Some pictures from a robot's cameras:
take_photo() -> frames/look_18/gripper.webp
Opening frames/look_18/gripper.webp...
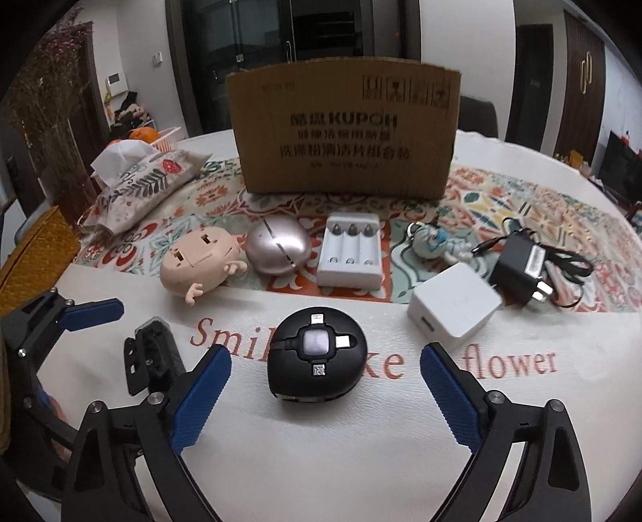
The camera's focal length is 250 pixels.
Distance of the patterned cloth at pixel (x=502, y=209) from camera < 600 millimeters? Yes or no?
Yes
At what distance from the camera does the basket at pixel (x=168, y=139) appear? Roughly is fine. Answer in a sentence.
From the viewpoint of this photo, the basket at pixel (x=168, y=139) is 419 millimeters away.
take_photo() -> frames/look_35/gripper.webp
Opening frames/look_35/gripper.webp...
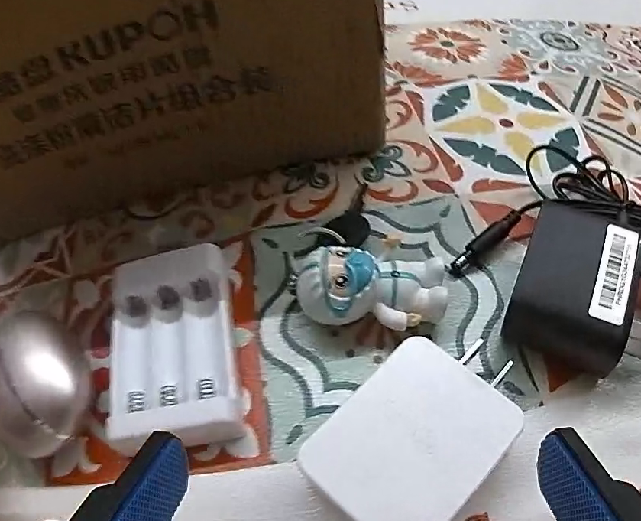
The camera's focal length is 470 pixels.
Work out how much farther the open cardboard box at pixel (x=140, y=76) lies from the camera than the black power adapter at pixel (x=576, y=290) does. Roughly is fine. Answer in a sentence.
Measured from the camera, the open cardboard box at pixel (x=140, y=76) sits behind the black power adapter at pixel (x=576, y=290) by 36 millimeters.
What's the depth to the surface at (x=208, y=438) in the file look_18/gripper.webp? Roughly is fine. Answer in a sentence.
Looking through the camera, the surface at (x=208, y=438) in the file look_18/gripper.webp is about 109 millimeters away.
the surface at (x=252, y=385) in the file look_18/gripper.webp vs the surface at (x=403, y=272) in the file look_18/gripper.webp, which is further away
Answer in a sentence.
Comparing the surface at (x=252, y=385) in the file look_18/gripper.webp with the surface at (x=403, y=272) in the file look_18/gripper.webp, the object at greater depth is the surface at (x=403, y=272) in the file look_18/gripper.webp.
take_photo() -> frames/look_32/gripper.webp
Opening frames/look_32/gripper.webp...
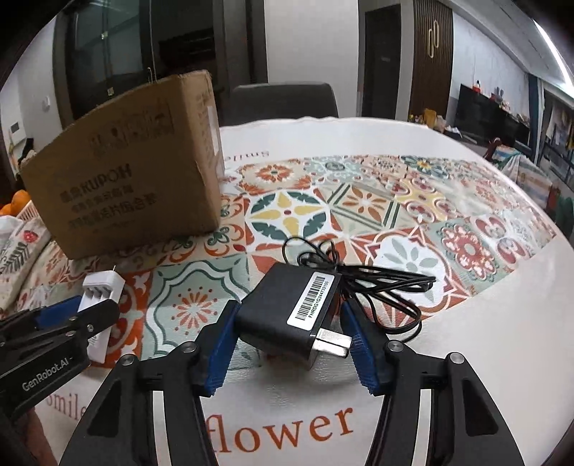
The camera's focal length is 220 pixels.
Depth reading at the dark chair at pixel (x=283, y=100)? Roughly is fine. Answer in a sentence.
The range from the camera to the dark chair at pixel (x=283, y=100) is 635 millimeters.
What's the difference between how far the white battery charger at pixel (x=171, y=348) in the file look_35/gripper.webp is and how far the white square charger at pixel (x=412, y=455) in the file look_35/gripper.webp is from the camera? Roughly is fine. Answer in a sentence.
Compared with the white square charger at pixel (x=412, y=455) in the file look_35/gripper.webp, the white battery charger at pixel (x=171, y=348) in the file look_35/gripper.webp is farther from the lens by 47 millimeters.
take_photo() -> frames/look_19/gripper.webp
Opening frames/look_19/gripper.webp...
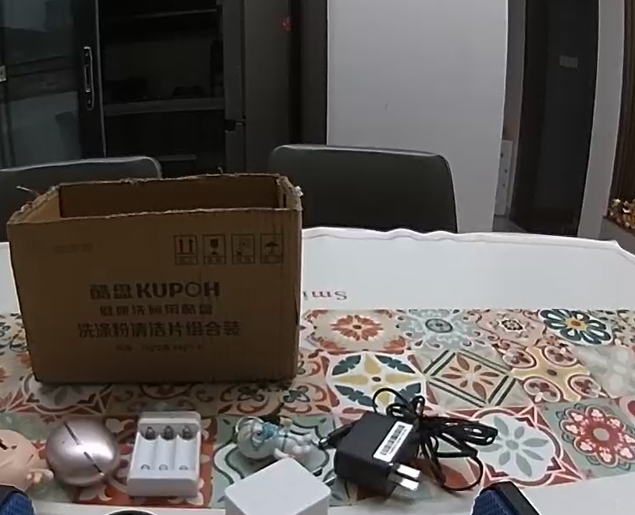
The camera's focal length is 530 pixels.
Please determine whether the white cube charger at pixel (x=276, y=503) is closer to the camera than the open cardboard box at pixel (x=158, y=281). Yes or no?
Yes
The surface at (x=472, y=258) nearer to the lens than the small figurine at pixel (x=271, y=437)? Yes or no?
No
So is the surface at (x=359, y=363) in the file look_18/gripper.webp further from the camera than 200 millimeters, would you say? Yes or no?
No
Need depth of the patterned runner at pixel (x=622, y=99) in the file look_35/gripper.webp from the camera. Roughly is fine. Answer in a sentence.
Along the camera's viewing axis, the patterned runner at pixel (x=622, y=99) in the file look_35/gripper.webp is 240 millimeters out.
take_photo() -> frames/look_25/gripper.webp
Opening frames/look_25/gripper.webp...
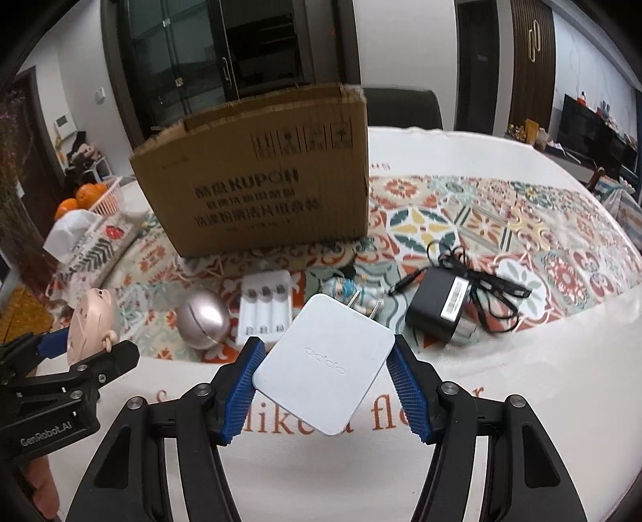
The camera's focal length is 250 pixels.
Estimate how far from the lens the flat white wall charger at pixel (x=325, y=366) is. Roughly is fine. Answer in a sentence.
In this image, the depth of the flat white wall charger at pixel (x=325, y=366) is roughly 92 millimeters.
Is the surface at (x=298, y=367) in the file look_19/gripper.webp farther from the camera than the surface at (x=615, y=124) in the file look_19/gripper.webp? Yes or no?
No
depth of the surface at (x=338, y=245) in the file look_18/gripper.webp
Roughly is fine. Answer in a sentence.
The camera sees the surface at (x=338, y=245) in the file look_18/gripper.webp at a depth of 199 millimeters.
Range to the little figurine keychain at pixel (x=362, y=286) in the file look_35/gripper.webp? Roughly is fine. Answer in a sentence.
The little figurine keychain at pixel (x=362, y=286) in the file look_35/gripper.webp is at a depth of 150 millimeters.
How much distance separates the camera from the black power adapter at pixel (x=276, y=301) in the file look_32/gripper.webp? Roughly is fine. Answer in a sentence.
Seen from the camera, the black power adapter at pixel (x=276, y=301) in the file look_32/gripper.webp lies at a depth of 109 millimeters.
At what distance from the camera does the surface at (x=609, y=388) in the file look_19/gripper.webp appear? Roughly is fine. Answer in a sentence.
The surface at (x=609, y=388) in the file look_19/gripper.webp has a depth from the camera of 449 millimeters.
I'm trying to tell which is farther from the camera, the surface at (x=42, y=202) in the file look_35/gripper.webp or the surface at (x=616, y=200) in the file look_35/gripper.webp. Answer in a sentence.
As for the surface at (x=42, y=202) in the file look_35/gripper.webp and the surface at (x=616, y=200) in the file look_35/gripper.webp, the farther away is the surface at (x=42, y=202) in the file look_35/gripper.webp.
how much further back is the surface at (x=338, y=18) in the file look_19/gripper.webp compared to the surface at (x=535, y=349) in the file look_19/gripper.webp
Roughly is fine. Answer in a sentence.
Seen from the camera, the surface at (x=338, y=18) in the file look_19/gripper.webp lies further off than the surface at (x=535, y=349) in the file look_19/gripper.webp by about 979 millimeters.
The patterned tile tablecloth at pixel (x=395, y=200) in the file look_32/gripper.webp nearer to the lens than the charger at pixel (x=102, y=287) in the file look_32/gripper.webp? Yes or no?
No
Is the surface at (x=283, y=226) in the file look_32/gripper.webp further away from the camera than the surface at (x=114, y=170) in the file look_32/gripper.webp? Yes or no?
Yes
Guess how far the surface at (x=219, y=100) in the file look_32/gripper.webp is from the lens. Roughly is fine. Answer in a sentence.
Seen from the camera, the surface at (x=219, y=100) in the file look_32/gripper.webp lies at a depth of 1261 millimeters.
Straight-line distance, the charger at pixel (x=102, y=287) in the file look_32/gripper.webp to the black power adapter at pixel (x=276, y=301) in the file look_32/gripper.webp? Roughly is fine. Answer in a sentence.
Taking depth into account, the charger at pixel (x=102, y=287) in the file look_32/gripper.webp and the black power adapter at pixel (x=276, y=301) in the file look_32/gripper.webp are 140 millimeters apart.
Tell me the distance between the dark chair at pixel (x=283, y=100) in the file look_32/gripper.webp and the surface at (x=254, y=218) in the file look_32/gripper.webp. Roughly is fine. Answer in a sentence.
The segment joining the dark chair at pixel (x=283, y=100) in the file look_32/gripper.webp and the surface at (x=254, y=218) in the file look_32/gripper.webp has a length of 625 millimeters.
